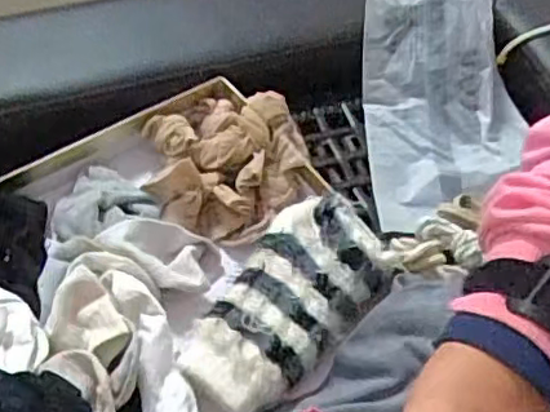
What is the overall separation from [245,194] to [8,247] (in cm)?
19.1

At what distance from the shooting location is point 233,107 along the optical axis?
0.67 meters

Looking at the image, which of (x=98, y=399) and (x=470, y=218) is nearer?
(x=98, y=399)

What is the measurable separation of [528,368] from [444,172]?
0.36m

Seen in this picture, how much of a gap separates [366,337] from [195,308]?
0.437ft

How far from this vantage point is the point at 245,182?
61.8 cm

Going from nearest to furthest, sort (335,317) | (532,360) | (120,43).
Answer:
1. (532,360)
2. (335,317)
3. (120,43)

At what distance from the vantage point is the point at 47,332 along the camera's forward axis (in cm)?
51.9

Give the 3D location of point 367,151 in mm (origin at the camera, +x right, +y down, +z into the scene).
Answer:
(83, -49, 687)

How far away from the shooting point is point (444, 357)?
0.34 metres

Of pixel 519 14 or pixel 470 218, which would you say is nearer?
pixel 470 218

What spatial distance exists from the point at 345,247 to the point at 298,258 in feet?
0.12

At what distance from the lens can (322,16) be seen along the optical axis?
2.326 ft

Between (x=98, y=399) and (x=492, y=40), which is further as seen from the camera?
(x=492, y=40)

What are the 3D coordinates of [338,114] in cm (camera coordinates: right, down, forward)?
(6.0, -8.8, 72.0)

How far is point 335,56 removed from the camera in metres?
0.72

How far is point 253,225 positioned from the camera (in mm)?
615

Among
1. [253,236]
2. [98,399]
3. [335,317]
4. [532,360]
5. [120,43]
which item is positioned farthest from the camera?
[120,43]

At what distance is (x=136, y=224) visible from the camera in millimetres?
570

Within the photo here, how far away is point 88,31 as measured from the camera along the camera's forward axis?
27.80 inches

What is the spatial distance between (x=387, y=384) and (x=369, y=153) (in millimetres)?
235

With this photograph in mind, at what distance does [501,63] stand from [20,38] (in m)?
0.45

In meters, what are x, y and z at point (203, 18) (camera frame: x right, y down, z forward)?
(-0.068, -0.177, 0.705)
